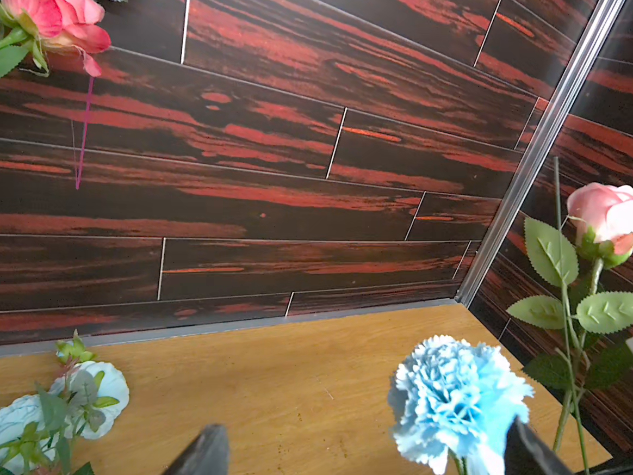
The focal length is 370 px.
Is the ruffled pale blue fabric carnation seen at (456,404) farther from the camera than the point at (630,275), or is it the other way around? the point at (630,275)
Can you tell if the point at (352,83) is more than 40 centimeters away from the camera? yes
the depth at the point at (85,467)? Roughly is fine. 38 centimeters
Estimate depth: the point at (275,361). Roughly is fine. 61 centimeters
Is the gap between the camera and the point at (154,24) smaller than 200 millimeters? no
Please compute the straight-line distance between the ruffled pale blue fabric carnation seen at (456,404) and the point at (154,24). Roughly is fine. 44 centimeters
